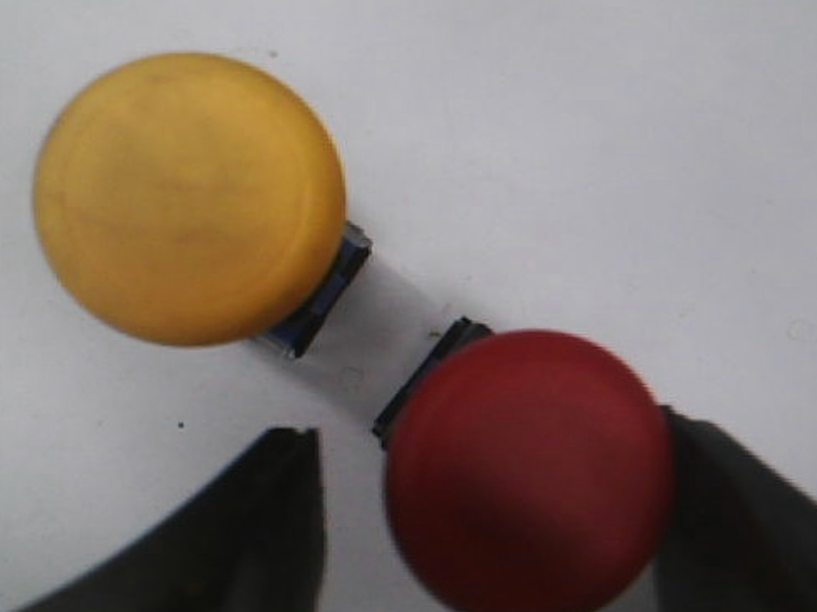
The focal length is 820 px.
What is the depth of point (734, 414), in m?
0.19
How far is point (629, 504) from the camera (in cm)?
10.8
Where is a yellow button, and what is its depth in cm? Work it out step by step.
Pixel: (190, 184)
Edges: (189, 54), (189, 344)
Size in the image = 344 - 54 = 290 px
True size ≈ 3.7 cm
Distance from the camera = focal length * true size / size in the image = 820 * 3.7 / 290 = 10.5 cm
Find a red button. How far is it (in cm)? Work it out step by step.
Pixel: (532, 476)
Edges: (387, 479), (672, 479)
Size in the image = 672 - 387 = 285 px
True size ≈ 3.8 cm
Distance from the camera = focal length * true size / size in the image = 820 * 3.8 / 285 = 10.9 cm
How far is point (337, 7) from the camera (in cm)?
18.5
